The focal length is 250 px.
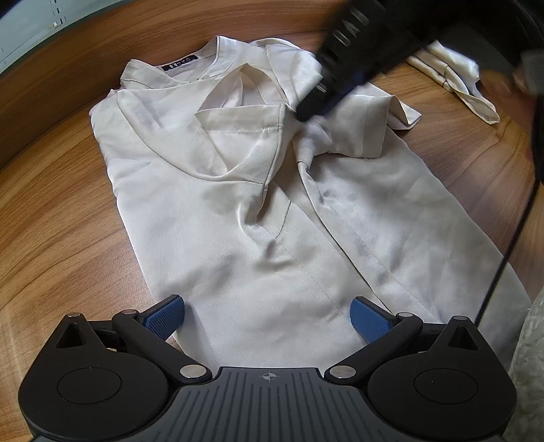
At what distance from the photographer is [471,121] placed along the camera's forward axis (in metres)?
0.272

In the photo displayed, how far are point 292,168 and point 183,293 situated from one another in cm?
11.6

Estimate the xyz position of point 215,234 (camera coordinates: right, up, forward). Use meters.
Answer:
(-0.037, -0.002, 0.160)

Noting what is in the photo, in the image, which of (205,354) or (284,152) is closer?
(205,354)

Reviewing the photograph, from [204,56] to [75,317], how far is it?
372mm

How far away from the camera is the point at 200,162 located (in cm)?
18.3

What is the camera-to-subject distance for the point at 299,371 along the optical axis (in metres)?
0.060

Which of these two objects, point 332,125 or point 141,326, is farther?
point 332,125

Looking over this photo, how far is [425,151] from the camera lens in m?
0.222

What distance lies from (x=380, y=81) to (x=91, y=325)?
39.9 centimetres

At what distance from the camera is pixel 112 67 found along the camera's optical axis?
24.4cm

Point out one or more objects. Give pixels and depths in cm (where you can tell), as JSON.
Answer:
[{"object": "wooden table", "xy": [61, 211], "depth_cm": 17.7}, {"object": "black cable", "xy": [510, 245]}, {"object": "white satin short-sleeved shirt", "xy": [238, 211], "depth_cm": 16.4}, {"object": "folded sleeve", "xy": [381, 119], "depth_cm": 19.0}]

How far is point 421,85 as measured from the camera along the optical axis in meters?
0.303

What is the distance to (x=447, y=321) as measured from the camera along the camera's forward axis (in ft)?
0.449

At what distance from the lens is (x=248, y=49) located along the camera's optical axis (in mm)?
299

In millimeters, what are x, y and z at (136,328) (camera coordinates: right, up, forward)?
(-48, -34, 75)

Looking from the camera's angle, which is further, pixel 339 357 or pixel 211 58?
pixel 211 58

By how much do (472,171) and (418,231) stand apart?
0.470ft
